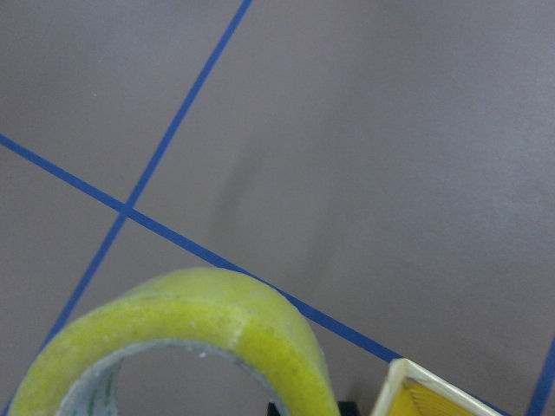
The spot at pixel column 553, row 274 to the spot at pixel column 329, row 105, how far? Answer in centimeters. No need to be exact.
25 cm

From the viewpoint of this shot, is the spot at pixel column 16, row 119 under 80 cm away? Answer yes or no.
Yes

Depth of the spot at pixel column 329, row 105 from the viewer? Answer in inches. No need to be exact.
16 in

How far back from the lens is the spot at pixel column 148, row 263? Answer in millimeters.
393 mm

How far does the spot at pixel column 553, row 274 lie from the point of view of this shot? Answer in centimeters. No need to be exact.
33 cm

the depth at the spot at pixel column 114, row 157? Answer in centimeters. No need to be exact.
43 cm

